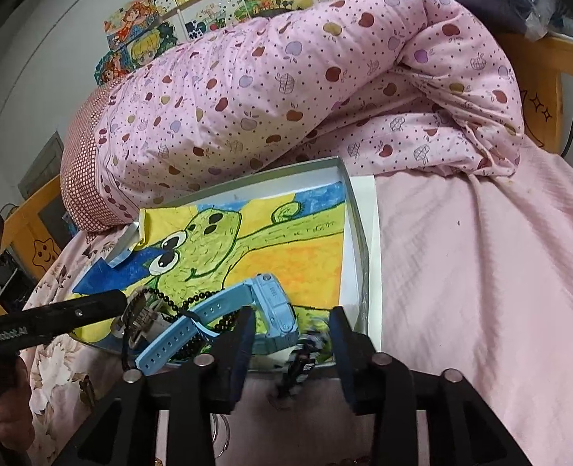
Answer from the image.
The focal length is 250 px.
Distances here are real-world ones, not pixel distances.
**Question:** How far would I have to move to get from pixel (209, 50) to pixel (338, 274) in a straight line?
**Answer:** Close to 38.5cm.

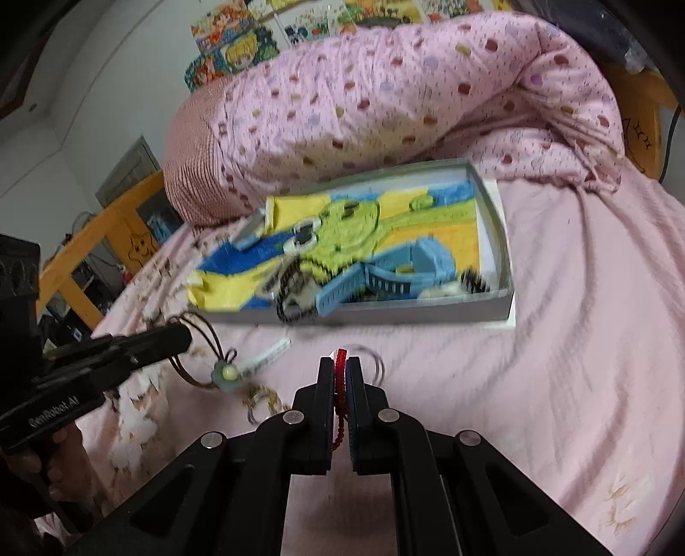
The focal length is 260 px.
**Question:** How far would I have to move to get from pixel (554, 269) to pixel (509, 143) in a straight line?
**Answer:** Close to 22.3cm.

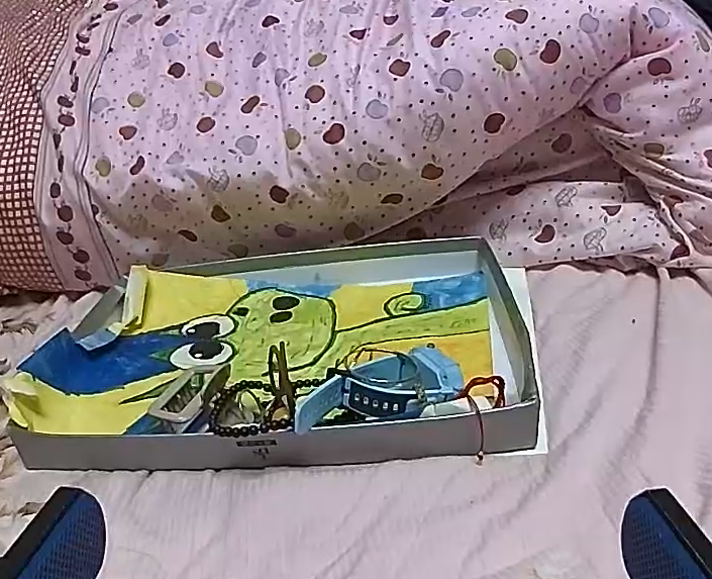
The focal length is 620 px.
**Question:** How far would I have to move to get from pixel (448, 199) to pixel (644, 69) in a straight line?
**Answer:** Close to 23.0cm.

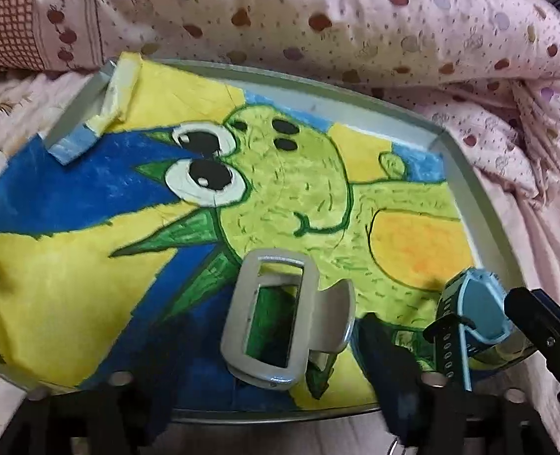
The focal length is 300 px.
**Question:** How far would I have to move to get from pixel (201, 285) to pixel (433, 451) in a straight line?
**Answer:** Close to 13.3cm.

